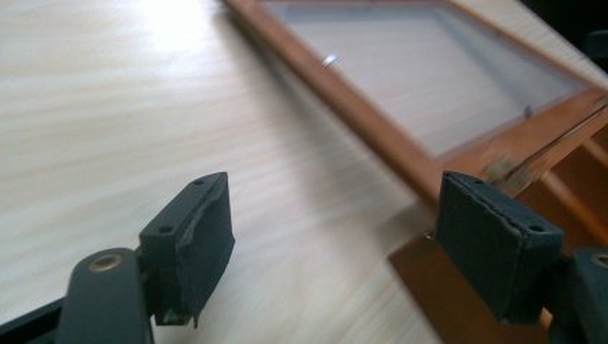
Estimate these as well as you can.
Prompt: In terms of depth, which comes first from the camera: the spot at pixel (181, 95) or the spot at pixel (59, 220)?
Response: the spot at pixel (59, 220)

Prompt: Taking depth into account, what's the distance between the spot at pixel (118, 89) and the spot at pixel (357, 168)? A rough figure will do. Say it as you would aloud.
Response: one hundred twenty-eight millimetres

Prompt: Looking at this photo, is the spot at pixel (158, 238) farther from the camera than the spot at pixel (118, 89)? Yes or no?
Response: no

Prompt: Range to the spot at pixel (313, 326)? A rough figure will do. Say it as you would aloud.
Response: one hundred twenty-two millimetres

